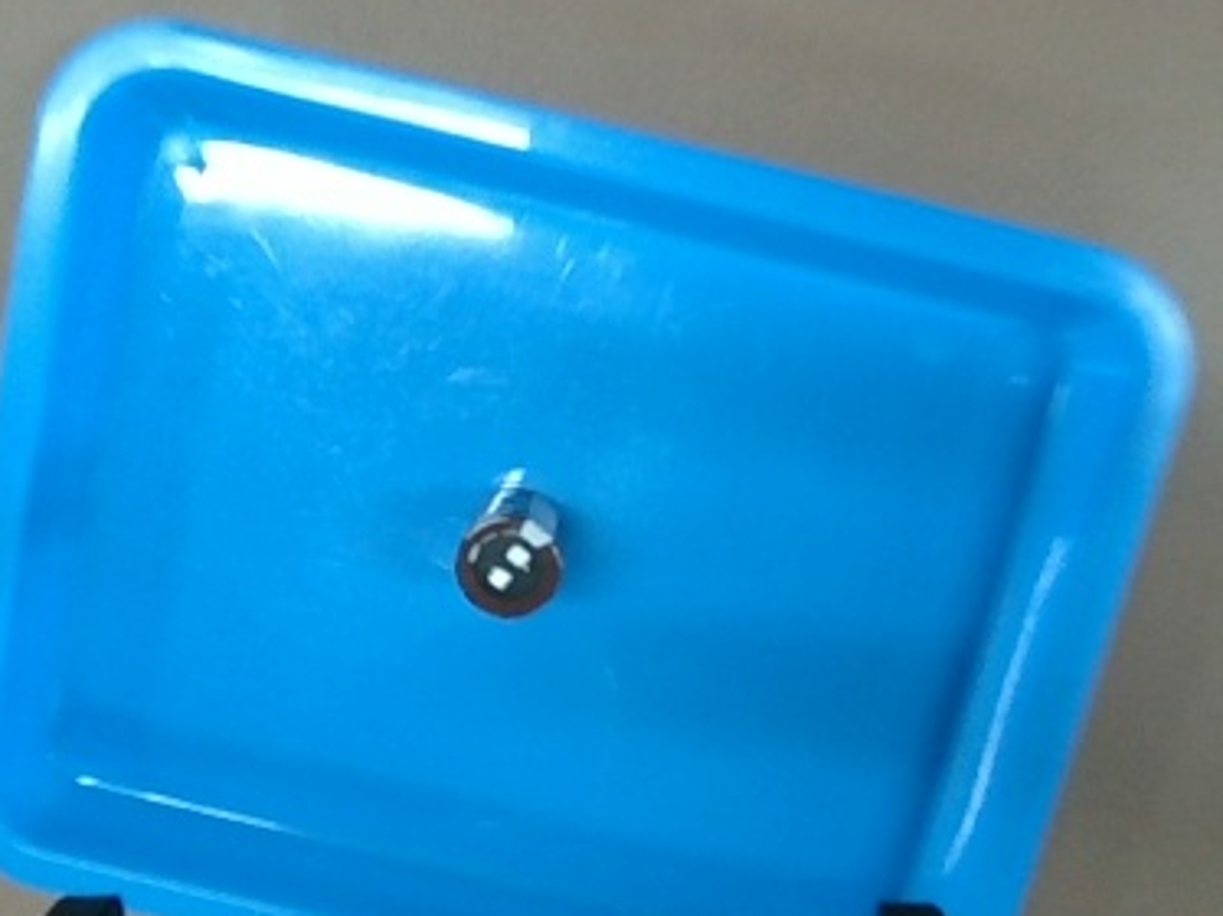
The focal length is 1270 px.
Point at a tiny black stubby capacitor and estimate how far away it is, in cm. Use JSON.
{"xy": [508, 564], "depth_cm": 35.6}
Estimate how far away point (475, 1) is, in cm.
36.9
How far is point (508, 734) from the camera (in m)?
0.409
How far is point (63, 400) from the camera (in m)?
0.376
